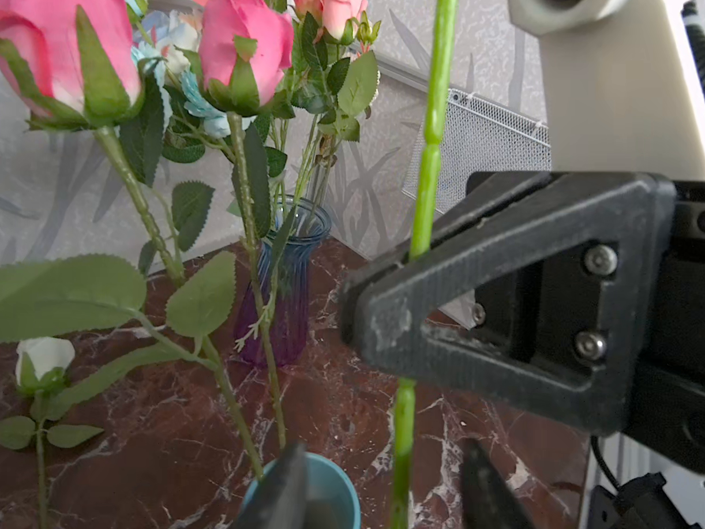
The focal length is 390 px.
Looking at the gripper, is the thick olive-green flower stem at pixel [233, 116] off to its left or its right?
To bring the tool in line with the thick olive-green flower stem at pixel [233, 116], nudge it left.

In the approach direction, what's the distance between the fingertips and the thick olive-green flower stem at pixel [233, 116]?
Projected onto the approach axis, the distance from the fingertips to the thick olive-green flower stem at pixel [233, 116] comes to 15.8 cm.

